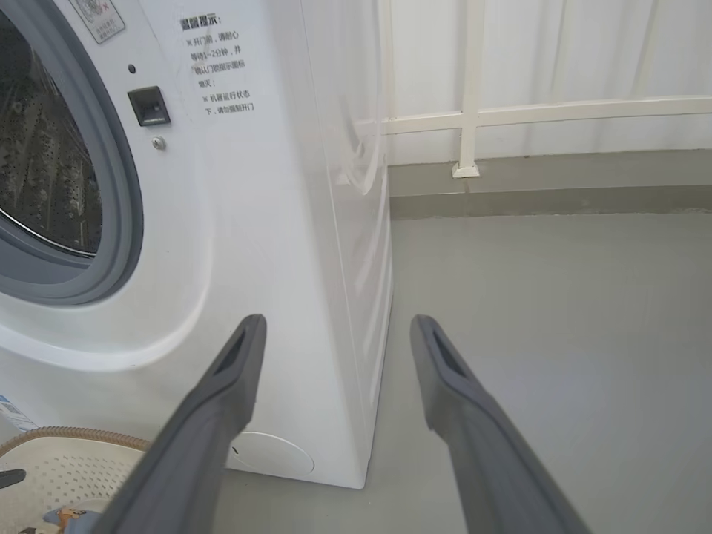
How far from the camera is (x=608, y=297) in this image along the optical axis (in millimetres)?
658

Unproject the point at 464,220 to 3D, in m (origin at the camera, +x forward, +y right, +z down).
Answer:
(0.934, 0.271, -0.115)

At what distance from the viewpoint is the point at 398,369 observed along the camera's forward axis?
1.891 feet

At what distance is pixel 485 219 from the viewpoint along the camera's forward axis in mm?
925

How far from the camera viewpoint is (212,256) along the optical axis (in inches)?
9.59

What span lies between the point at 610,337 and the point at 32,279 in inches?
30.25

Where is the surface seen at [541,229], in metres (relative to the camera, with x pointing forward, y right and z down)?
(0.858, 0.420, -0.085)

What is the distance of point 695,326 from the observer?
1.905 feet

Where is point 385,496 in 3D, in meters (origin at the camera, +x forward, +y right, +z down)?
(0.426, 0.034, 0.269)

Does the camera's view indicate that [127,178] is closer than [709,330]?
Yes

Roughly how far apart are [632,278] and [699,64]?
547 mm

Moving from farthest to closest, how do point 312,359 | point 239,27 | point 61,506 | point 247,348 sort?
1. point 61,506
2. point 312,359
3. point 239,27
4. point 247,348

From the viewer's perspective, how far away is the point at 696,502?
38.9 centimetres

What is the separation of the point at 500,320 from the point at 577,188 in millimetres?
438

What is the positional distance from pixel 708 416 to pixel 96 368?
722 mm

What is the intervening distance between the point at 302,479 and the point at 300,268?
0.312 m

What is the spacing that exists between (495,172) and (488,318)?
1.623 feet

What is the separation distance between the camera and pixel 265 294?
25.4cm

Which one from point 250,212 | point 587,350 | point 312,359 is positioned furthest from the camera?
point 587,350

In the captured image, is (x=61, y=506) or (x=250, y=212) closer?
(x=250, y=212)

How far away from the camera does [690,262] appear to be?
702 millimetres

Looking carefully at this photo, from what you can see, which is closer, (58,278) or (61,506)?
(58,278)

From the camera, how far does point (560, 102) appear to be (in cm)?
87.9
